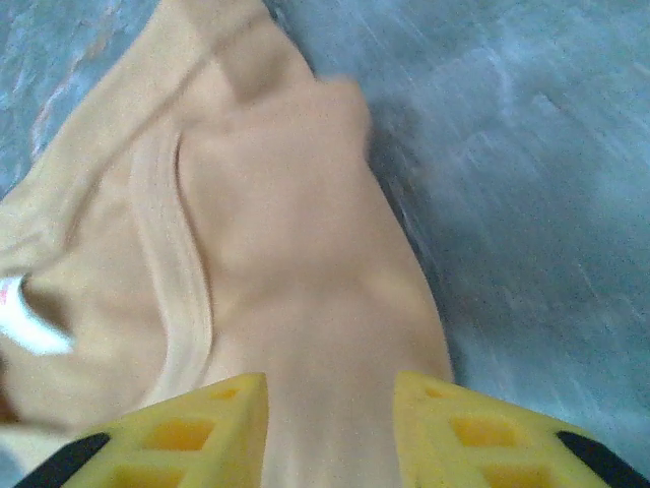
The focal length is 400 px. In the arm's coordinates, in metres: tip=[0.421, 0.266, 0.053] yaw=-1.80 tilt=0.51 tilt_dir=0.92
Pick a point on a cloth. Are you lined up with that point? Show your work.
Cloth: pixel (201, 229)
Going straight down, the gripper lands at: (375, 337)
Offset right in the picture ≈ -0.049 m
Offset up in the picture ≈ 0.032 m
Picture right, in the arm's axes = (cos(yaw), sin(yaw)) = (cos(-1.80), sin(-1.80)) = (-0.227, -0.974)
Picture up, in the arm's axes = (-sin(yaw), cos(yaw)) = (0.974, -0.227)
Move = offset right × picture right + offset up × picture up = -0.049 × (-0.227, -0.974) + 0.032 × (0.974, -0.227) = (0.042, 0.040) m
Goal = tip + move = (0.421, 0.266) + (0.042, 0.040) = (0.463, 0.306) m
Distance to move = √(0.042² + 0.040²) = 0.058 m
Lined up (within 0.02 m)? 0.058 ≥ 0.02, so no
